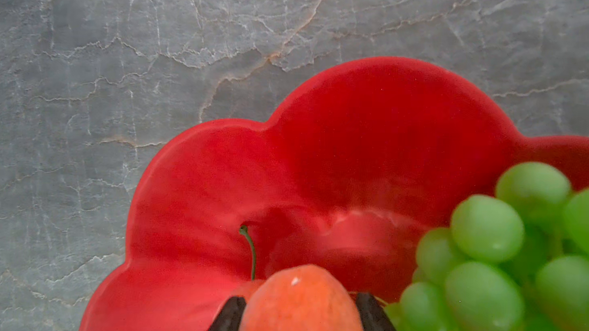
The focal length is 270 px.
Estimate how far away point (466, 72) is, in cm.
13.7
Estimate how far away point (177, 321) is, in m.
0.146
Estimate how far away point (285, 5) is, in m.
0.162
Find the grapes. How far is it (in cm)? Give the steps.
Location: (486, 231)
Edges: (479, 259), (496, 198)
Apparent size = sqrt((496 - 479)^2 + (259 - 198)^2) = 63 px
True size: about 1.7 cm
Depth = focal length * true size / apparent size = 270 * 1.7 / 63 = 7.3 cm
